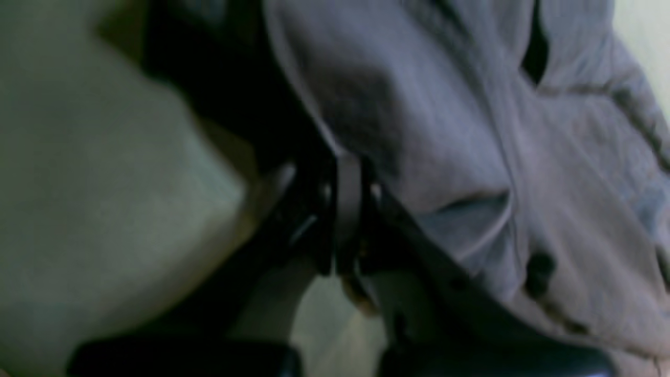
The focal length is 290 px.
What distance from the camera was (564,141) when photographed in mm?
187

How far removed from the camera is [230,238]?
141 mm

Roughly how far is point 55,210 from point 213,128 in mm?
73

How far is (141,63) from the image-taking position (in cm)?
12.4

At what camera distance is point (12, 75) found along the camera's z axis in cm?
10.8

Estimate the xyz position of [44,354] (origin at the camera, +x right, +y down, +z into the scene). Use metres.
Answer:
(-0.127, 0.070, 0.119)

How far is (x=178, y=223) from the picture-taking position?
134 mm

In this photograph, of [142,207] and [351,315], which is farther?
[351,315]

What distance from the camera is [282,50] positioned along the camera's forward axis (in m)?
0.114

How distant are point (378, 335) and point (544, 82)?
18.3 cm

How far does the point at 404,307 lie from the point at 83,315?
14.1 cm

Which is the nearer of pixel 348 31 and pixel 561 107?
pixel 348 31

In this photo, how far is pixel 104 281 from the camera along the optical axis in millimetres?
125

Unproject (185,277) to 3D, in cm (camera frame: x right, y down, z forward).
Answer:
(-7.4, 4.1, 13.6)

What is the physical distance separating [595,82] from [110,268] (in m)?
0.303

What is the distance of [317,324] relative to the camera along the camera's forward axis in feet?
0.516

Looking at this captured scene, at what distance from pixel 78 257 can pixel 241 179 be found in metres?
0.075

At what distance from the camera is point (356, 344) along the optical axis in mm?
165

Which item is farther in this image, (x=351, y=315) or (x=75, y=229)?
(x=351, y=315)

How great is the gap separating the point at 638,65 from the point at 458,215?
212 millimetres

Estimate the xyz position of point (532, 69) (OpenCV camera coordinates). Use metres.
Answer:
(0.113, -0.072, 0.165)
